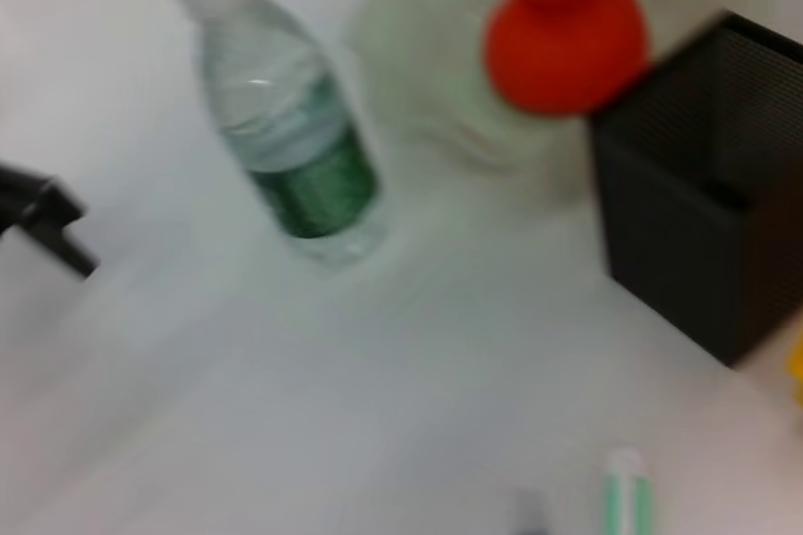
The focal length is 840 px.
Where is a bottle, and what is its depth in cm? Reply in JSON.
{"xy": [284, 127], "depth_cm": 36.9}
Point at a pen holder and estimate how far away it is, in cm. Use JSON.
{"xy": [710, 203], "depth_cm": 27.9}
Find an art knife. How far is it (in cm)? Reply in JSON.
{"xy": [625, 495], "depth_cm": 33.4}
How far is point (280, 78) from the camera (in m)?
0.359
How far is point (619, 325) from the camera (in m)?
0.378
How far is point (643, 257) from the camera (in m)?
0.350
